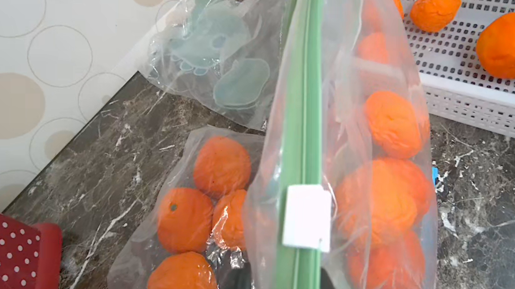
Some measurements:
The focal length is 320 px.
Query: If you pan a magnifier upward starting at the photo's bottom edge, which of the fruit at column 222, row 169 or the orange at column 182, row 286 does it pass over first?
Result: the orange
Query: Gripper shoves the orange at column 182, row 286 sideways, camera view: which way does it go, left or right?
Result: left
